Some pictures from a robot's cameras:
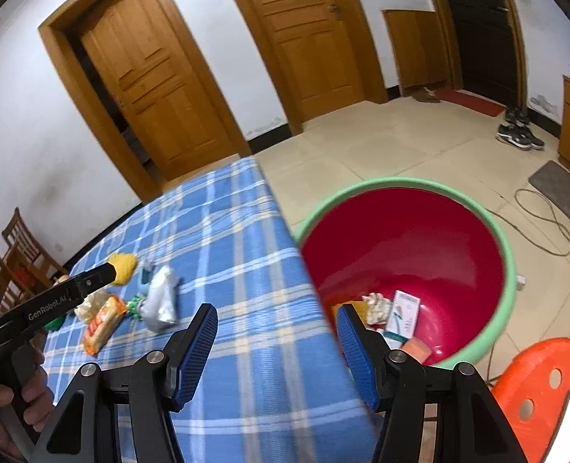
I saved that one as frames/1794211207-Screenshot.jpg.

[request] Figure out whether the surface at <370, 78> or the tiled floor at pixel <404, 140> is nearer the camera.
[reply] The tiled floor at pixel <404, 140>
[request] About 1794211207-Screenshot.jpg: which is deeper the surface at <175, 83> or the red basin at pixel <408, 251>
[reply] The surface at <175, 83>
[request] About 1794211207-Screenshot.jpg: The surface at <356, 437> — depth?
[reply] 0.11 m
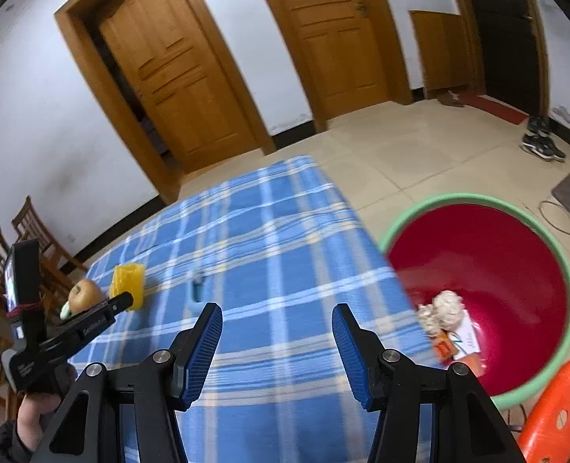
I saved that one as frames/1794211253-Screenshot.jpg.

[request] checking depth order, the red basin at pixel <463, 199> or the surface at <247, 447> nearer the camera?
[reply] The surface at <247, 447>
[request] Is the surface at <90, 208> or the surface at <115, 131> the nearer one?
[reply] The surface at <115, 131>
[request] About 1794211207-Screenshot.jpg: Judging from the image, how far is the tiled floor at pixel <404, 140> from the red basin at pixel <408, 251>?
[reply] 1.29 m
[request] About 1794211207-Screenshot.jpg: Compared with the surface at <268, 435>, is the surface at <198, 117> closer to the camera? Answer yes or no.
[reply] No
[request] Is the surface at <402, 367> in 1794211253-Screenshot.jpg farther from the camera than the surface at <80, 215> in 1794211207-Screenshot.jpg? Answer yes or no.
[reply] No
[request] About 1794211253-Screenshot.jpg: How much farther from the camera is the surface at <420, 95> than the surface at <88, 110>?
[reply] 0.59 m
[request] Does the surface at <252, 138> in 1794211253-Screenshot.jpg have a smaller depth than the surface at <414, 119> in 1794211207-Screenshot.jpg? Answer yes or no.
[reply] No
